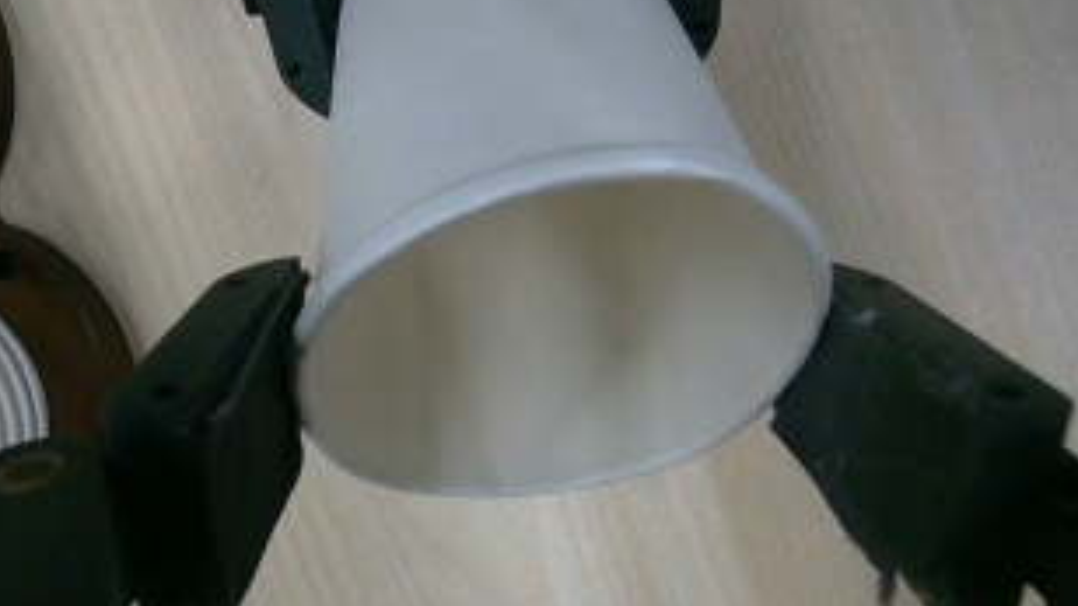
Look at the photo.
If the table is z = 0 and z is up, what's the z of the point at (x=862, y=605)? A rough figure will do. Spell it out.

Zero millimetres.

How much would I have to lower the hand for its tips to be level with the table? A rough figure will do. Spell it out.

Sixty-eight millimetres.

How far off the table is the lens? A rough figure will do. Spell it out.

One hundred eighty millimetres.

